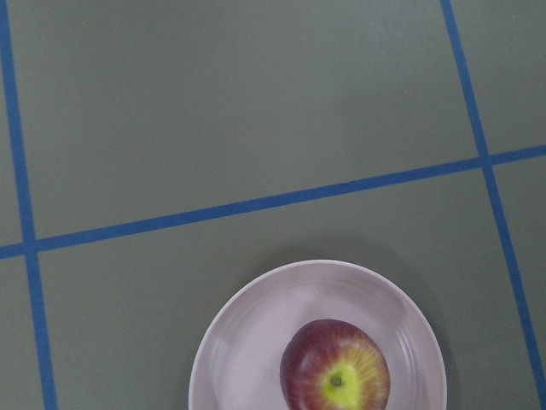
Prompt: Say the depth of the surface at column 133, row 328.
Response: roughly 0.298 m

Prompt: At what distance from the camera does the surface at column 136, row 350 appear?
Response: roughly 0.297 m

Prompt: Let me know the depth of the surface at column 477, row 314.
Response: roughly 0.326 m

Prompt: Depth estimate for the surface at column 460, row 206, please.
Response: roughly 0.330 m

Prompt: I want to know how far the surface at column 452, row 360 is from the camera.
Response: roughly 0.321 m

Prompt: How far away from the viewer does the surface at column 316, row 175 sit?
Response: roughly 0.321 m

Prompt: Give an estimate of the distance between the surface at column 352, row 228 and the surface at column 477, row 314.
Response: roughly 0.126 m

